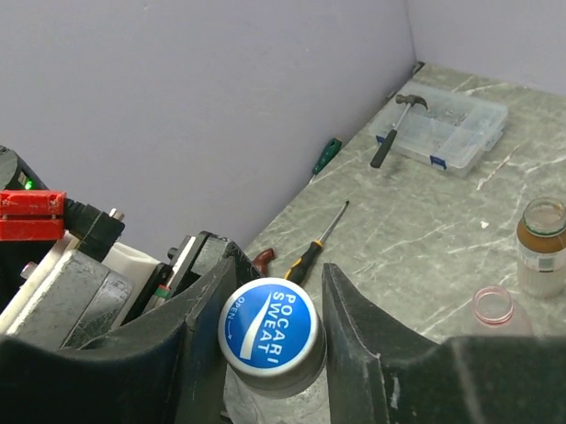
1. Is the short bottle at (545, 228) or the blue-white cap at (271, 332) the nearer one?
Weighing the short bottle at (545, 228) against the blue-white cap at (271, 332) for camera distance, the nearer is the blue-white cap.
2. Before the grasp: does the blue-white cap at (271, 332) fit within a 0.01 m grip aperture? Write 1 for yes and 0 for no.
0
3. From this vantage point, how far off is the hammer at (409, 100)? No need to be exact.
The distance from the camera to the hammer at (409, 100) is 72 cm.
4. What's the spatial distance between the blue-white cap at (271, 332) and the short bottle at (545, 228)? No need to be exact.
The distance of the blue-white cap at (271, 332) from the short bottle at (545, 228) is about 39 cm.
